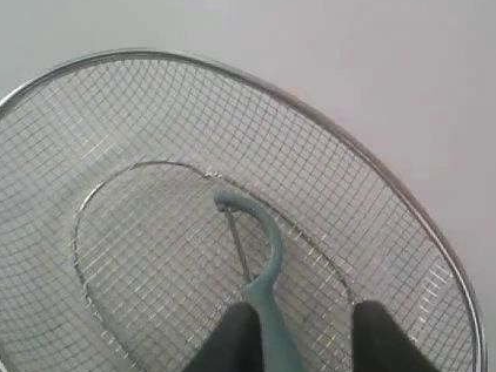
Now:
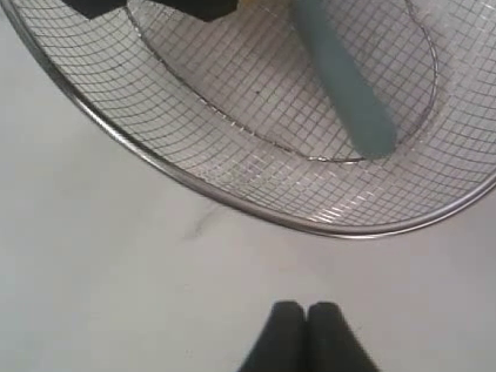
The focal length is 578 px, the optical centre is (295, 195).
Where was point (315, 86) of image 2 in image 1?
hidden
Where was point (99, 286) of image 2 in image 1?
out of view
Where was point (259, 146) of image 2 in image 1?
out of view
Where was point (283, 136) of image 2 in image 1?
out of view
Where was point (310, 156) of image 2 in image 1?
out of view
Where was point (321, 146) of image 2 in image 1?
out of view
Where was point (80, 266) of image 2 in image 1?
out of view
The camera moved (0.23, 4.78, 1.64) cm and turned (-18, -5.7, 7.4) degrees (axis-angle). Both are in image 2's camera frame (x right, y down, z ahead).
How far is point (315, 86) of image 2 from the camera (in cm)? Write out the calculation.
In image 1: hidden, so can't triangulate
Depth by eye ≈ 34.1 cm
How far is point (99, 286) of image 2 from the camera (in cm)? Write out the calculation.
In image 1: out of view, so can't triangulate
Depth by eye ≈ 33.5 cm
